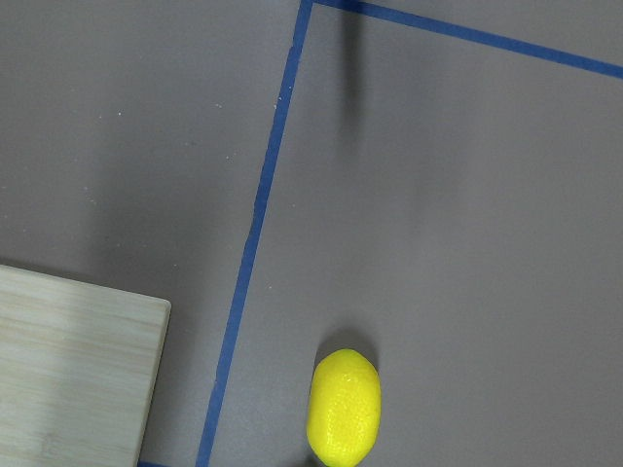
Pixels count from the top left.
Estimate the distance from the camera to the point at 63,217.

About 354 millimeters

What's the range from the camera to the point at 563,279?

About 369 millimeters

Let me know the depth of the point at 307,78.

About 364 millimeters

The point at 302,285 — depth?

About 360 millimeters

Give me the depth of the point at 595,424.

About 367 millimeters

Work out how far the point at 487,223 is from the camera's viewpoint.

About 368 millimeters

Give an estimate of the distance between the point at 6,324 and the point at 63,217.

About 90 millimeters

